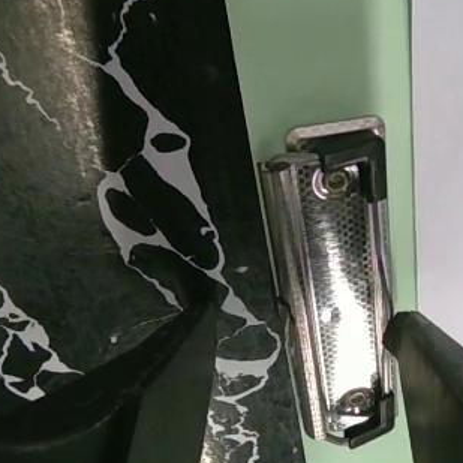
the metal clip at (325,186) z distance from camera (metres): 0.130
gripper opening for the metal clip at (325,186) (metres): 0.028
